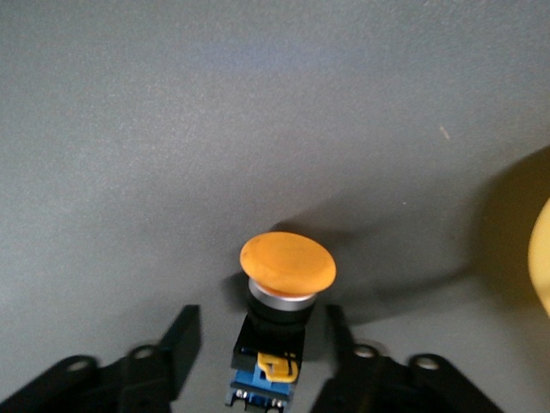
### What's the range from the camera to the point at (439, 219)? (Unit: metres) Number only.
0.139

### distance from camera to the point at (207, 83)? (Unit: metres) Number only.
0.132

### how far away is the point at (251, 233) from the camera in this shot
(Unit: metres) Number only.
0.153

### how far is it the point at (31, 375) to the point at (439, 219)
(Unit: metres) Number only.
0.255

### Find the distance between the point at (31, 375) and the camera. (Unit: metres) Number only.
0.209

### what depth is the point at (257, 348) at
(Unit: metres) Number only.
0.134

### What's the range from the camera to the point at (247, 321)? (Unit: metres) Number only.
0.148

